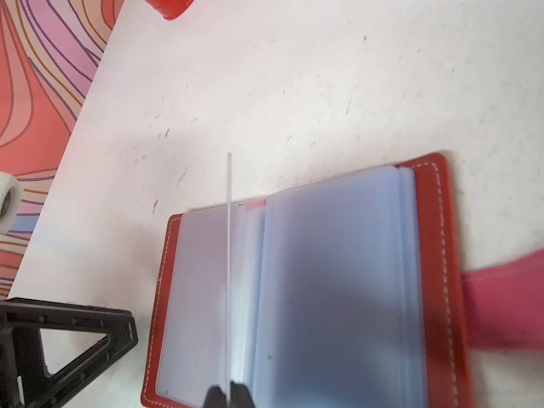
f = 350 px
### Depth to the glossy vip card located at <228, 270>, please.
Roughly 182 mm

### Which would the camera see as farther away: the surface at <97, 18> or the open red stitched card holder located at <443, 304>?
The surface at <97, 18>

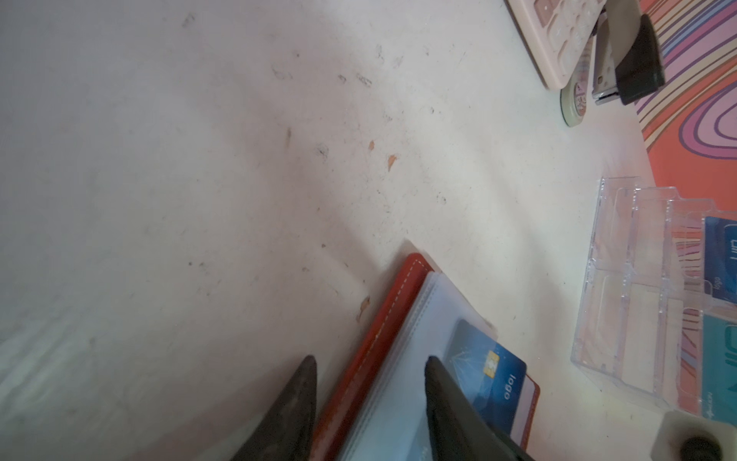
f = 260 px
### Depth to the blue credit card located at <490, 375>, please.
Roughly 131 mm

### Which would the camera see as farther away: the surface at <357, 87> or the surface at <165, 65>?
The surface at <357, 87>

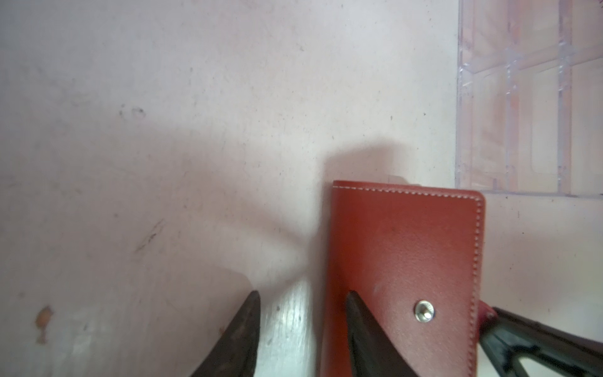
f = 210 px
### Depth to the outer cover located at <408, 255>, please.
Roughly 94 mm

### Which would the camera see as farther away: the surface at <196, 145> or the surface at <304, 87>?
The surface at <304, 87>

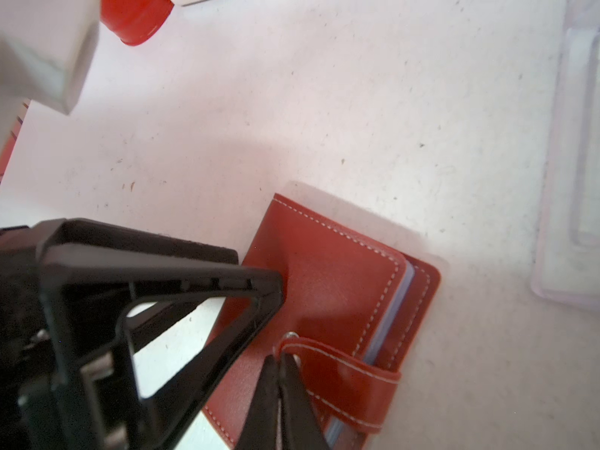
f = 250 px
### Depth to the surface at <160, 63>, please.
Roughly 220 mm

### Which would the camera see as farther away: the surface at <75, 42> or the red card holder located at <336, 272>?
The red card holder located at <336, 272>

